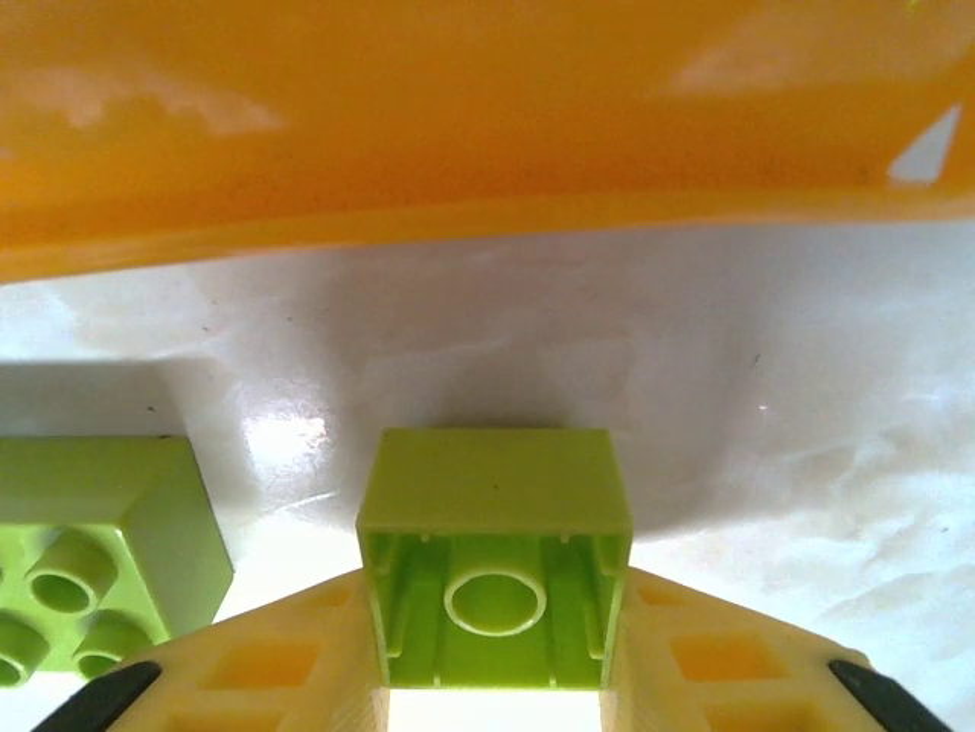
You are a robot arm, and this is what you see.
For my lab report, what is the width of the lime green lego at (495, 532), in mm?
I'd estimate 32 millimeters.

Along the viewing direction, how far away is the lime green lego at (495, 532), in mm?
Around 70 millimeters.

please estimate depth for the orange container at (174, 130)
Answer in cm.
About 7.0 centimeters from the camera.

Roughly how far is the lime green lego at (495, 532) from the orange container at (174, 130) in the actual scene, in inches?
About 2.4 inches, straight-line.

